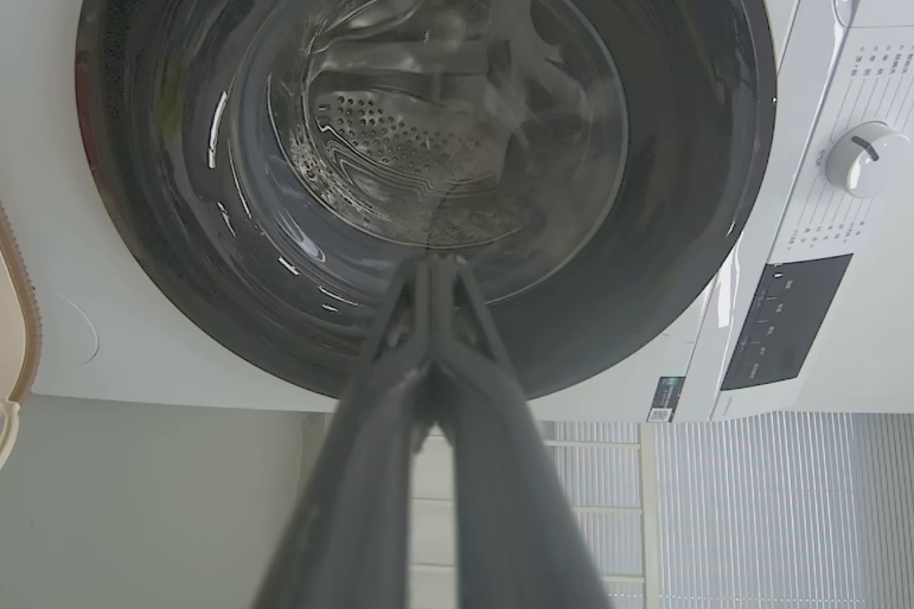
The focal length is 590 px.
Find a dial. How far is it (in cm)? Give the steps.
Position in the image: (865, 158)
Opposite edges: (846, 192), (886, 125)
Apparent span = sqrt((886 - 846)^2 + (192 - 125)^2) = 78 px
Real span: about 5.6 cm
Depth = focal length * real span / apparent span = 590 * 5.6 / 78 = 42.4 cm
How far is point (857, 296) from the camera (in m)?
0.585
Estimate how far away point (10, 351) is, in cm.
48.0
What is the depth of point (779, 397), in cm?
60.0
